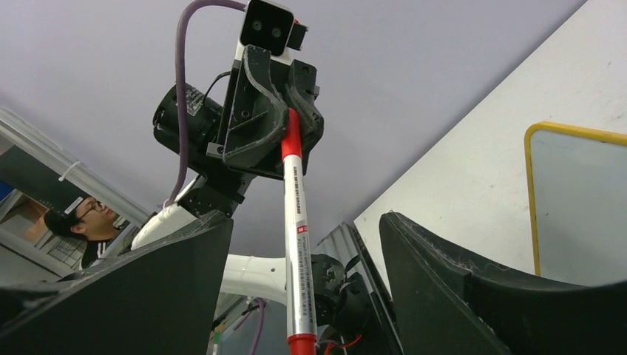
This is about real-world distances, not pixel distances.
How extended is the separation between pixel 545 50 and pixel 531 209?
0.552m

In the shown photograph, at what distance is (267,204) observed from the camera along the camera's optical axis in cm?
75.7

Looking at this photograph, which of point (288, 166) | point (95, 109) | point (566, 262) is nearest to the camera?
point (288, 166)

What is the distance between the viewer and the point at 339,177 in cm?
75.6

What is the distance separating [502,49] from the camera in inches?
27.20

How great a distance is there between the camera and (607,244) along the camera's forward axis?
227 millimetres

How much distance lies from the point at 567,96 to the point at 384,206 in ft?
1.251

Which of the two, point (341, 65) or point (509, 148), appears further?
point (341, 65)

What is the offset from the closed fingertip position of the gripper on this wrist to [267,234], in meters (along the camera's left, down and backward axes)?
(0.104, 0.121, -0.637)

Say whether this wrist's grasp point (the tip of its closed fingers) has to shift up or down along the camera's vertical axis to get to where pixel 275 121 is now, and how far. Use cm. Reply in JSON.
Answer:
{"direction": "up", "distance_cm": 5.0}

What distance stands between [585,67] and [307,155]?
0.610m

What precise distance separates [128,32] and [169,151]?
0.775 ft

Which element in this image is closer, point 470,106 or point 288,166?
point 288,166

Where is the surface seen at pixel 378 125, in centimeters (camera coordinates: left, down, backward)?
(-15.0, -11.6, -72.0)

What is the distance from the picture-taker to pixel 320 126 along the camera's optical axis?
0.185 m

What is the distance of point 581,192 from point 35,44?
2.718ft

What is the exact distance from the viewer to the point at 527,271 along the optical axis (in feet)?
1.278

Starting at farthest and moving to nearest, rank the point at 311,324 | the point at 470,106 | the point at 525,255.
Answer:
1. the point at 470,106
2. the point at 525,255
3. the point at 311,324

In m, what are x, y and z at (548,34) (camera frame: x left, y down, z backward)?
(-0.519, -0.311, -0.691)

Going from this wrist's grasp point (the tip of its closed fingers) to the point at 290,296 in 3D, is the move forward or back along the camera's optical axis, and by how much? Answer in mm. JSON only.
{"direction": "back", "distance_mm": 24}

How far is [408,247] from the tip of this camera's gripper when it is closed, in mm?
56

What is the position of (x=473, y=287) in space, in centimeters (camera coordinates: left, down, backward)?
(-3.4, 2.3, -6.6)

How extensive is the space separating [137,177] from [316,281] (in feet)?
1.552

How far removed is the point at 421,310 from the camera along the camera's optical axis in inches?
3.77

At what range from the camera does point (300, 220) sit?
0.147 metres

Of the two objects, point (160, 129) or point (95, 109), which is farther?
point (95, 109)

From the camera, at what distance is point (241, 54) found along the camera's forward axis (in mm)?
280
